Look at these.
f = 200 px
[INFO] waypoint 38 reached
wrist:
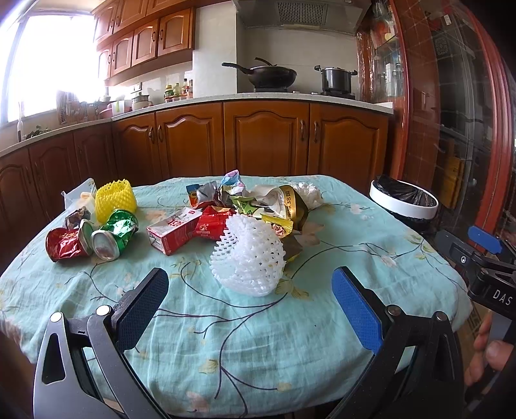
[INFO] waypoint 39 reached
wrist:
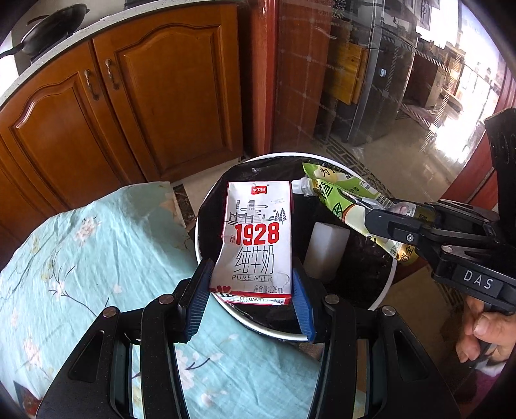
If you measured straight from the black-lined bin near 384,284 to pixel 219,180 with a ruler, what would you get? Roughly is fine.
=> 19cm.
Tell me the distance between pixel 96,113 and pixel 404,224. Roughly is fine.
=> 74cm.
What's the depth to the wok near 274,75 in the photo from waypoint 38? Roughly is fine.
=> 99cm.
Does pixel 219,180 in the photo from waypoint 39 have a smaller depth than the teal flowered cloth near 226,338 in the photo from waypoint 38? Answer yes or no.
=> No.
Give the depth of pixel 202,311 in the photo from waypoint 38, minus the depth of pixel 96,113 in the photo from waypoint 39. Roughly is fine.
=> -26cm.
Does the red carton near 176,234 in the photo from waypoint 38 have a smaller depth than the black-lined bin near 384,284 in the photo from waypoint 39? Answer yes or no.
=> No.
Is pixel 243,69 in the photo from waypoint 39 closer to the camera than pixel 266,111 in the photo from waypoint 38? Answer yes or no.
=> Yes.
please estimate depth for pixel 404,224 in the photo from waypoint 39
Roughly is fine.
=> 10cm.
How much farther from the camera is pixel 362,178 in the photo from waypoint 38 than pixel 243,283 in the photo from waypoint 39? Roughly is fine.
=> 87cm.
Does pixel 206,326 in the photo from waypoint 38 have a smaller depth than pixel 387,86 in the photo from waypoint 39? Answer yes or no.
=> Yes.
